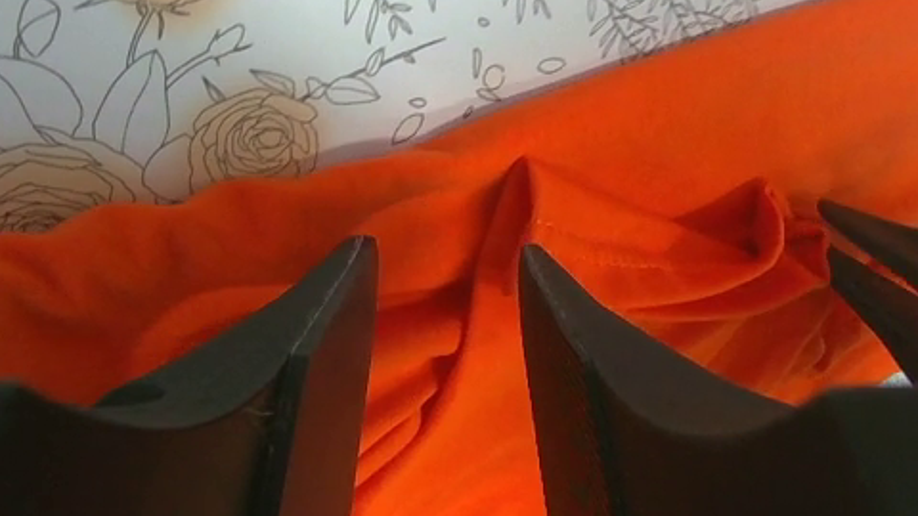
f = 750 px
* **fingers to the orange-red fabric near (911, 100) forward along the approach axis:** 0.11 meters
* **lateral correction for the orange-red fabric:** 0.16 meters right
